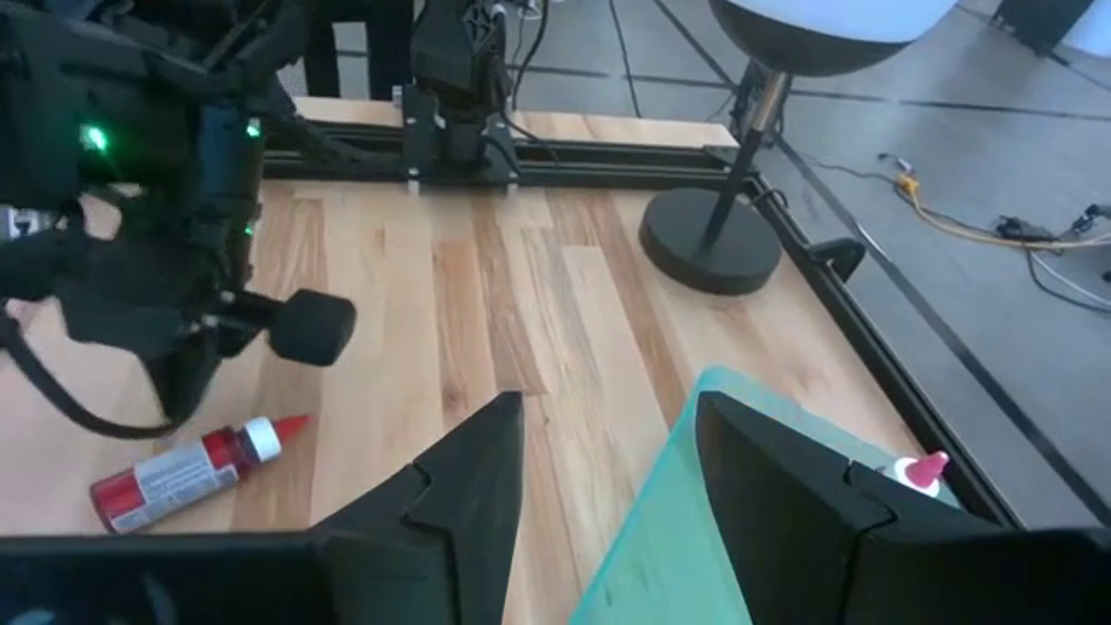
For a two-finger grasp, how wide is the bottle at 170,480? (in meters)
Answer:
0.032 meters, roughly.
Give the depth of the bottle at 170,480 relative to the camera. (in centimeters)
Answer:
It's about 32.0 centimeters away.
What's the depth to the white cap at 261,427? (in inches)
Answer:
14.1 inches, roughly.
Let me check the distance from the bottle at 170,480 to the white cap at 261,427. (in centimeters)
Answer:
Just about 5.5 centimeters.
